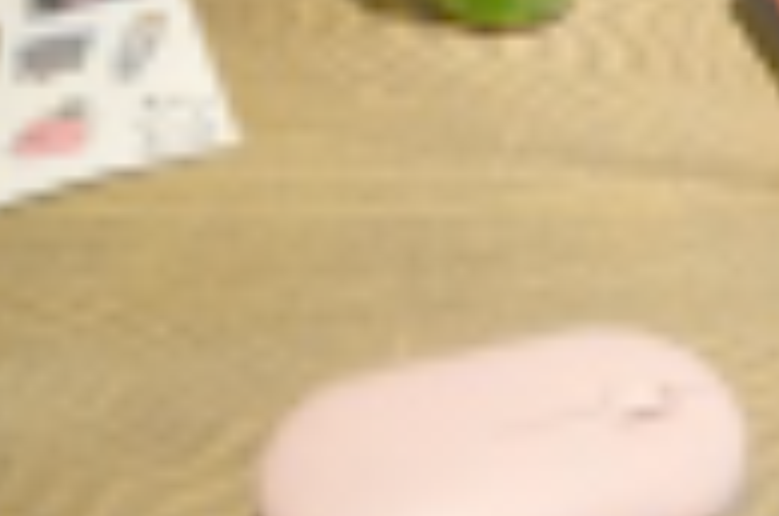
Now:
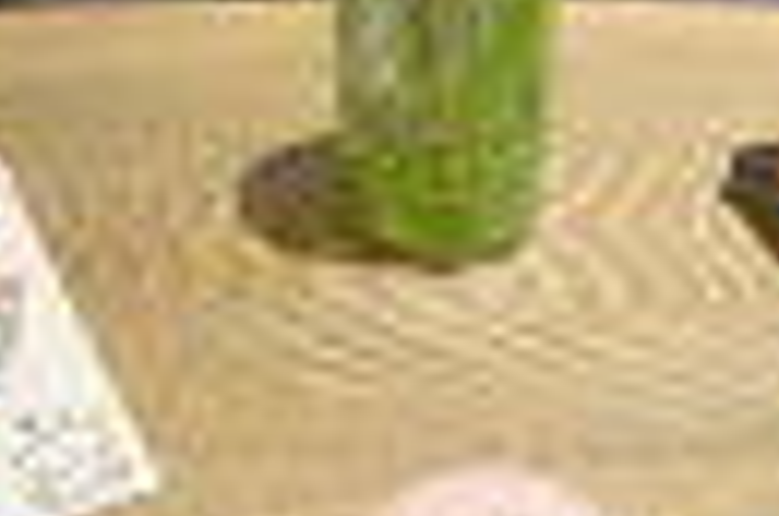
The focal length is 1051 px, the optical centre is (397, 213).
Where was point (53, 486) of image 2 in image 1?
[160, 138]
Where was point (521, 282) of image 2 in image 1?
[544, 45]
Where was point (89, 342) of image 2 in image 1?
[208, 56]
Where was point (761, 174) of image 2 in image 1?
out of view
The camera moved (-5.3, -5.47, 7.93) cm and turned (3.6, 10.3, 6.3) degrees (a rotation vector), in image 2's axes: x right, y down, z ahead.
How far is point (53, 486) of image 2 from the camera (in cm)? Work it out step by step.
In image 1: (160, 138)
Lens distortion: too large to triangulate
Depth by eye ≈ 22.9 cm
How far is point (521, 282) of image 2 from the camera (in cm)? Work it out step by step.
In image 1: (544, 45)
Lens distortion: small
With the camera's turn undone = (544, 45) rotated by (-3.6, -10.3, -6.3) degrees = (339, 109)
Disparity in x = 339 − 521 = -182 px
Pixels from centre = 339 − 397 = -58 px
Depth = (focal length × move right − pixels from centre × move ahead) / disparity = (1051 × (-5.3) − (-58) × 7.93) / (-182) = (-5570.3 − (-459.94)) / (-182) = -5110.36 / (-182) = 28.1 cm
